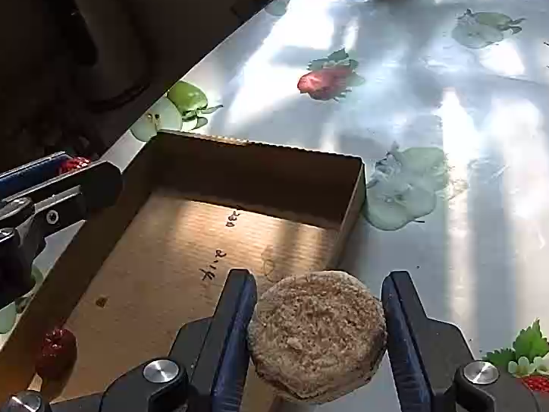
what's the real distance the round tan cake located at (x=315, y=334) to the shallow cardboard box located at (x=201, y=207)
295 millimeters
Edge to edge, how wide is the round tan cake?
30 millimeters
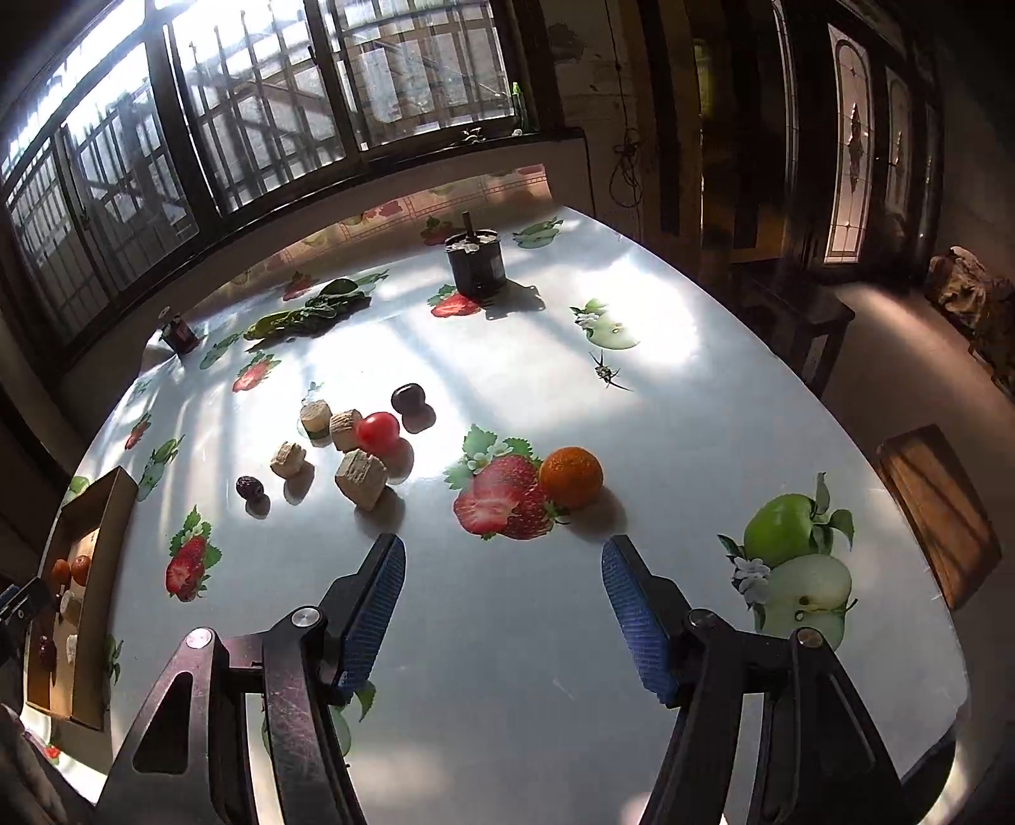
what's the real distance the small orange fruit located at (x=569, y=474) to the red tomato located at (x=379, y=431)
129 millimeters
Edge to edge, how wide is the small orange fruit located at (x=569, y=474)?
32 millimeters
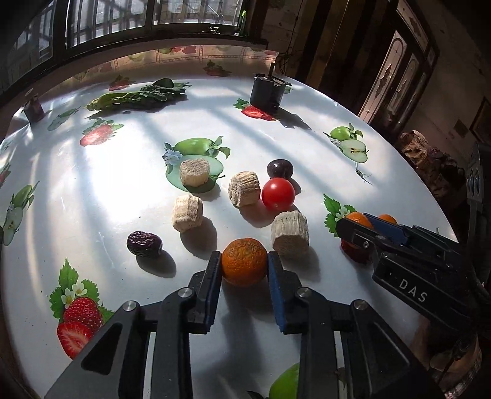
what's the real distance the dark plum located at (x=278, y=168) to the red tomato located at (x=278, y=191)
38 millimeters
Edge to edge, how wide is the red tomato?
28 millimeters
